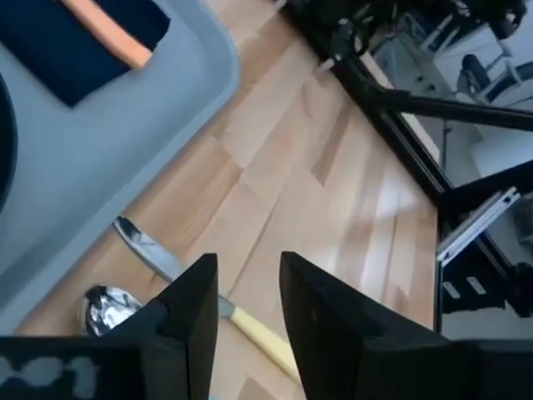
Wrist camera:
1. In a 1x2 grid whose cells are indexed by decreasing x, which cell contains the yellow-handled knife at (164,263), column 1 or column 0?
Column 1
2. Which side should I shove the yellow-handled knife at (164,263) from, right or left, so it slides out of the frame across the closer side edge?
Right
